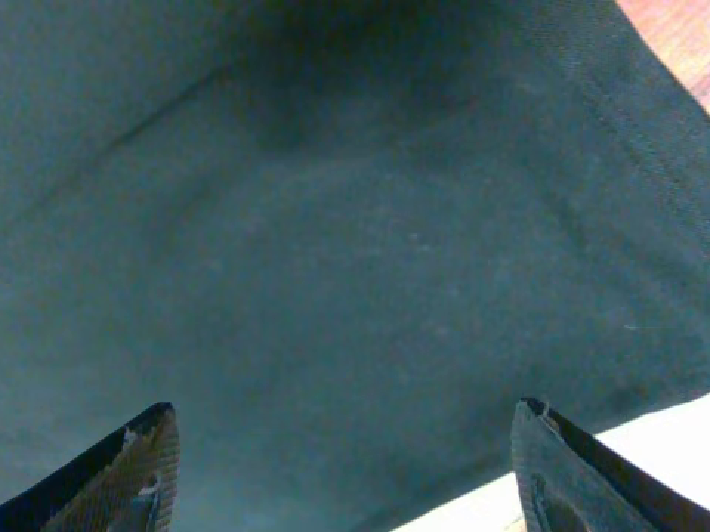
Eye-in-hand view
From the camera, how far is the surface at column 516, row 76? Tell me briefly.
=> Estimated at 5.6 inches.
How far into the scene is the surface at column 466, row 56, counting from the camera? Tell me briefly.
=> The surface at column 466, row 56 sits about 5.7 inches away.
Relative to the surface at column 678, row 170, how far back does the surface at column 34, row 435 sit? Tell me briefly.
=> 4.7 inches behind.
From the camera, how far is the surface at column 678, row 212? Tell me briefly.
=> Roughly 5.7 inches.
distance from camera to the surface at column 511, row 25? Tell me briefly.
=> Estimated at 5.5 inches.
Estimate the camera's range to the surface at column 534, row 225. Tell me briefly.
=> The camera is 6.1 inches from the surface at column 534, row 225.
